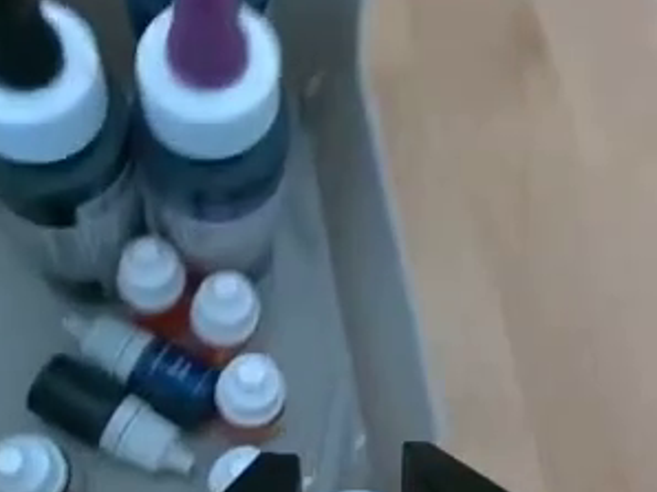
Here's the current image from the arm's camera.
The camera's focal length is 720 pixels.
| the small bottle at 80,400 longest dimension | 4.7 cm. |
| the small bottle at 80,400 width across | 1.6 cm. |
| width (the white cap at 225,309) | 1.8 cm. |
